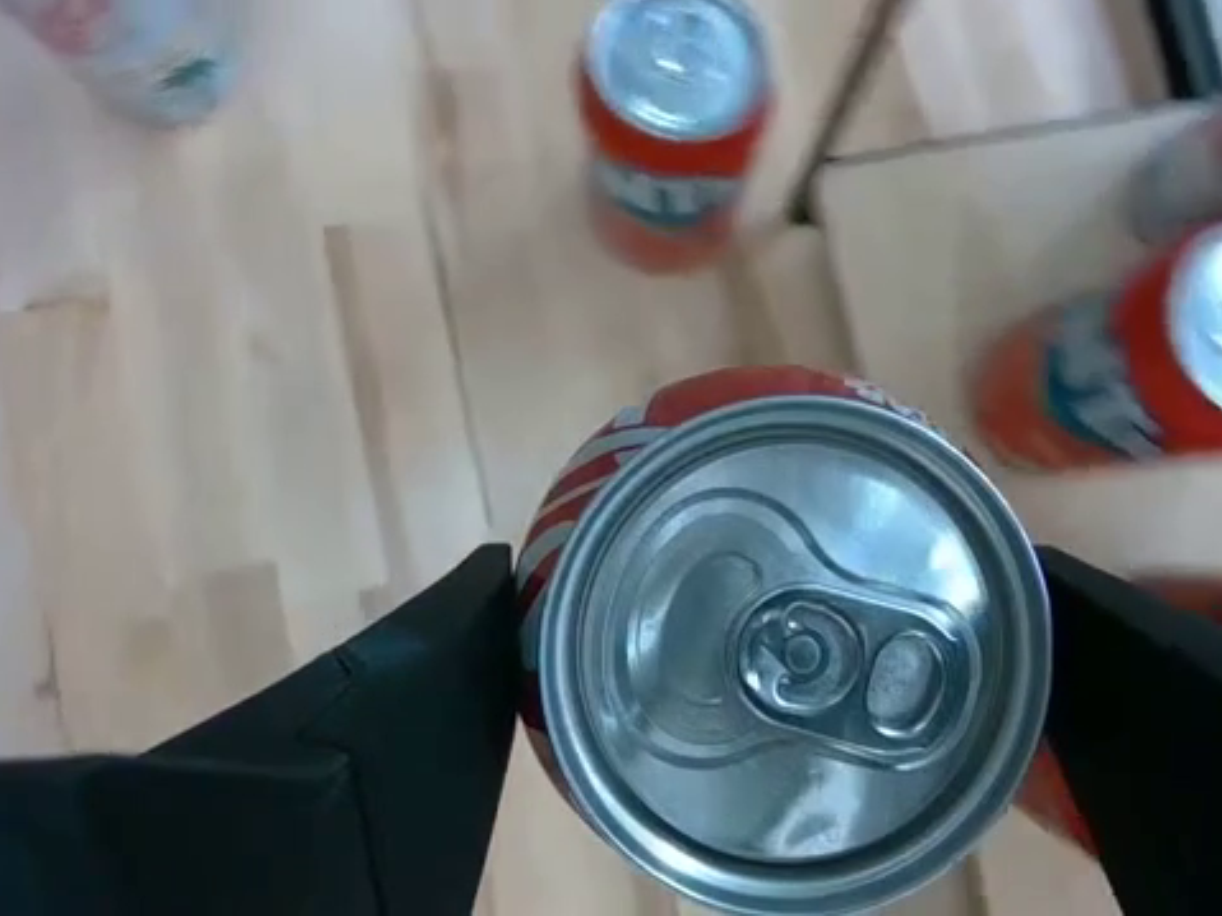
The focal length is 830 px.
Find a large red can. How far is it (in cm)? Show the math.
Location: (674, 77)
Edge pixels: (588, 133), (761, 133)
Apparent span = 761 - 588 = 173 px
Physical span: about 5.5 cm
Depth = focal length * physical span / apparent span = 830 * 5.5 / 173 = 26.4 cm
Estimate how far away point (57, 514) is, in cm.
33.2
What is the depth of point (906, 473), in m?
0.091
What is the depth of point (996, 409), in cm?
30.6
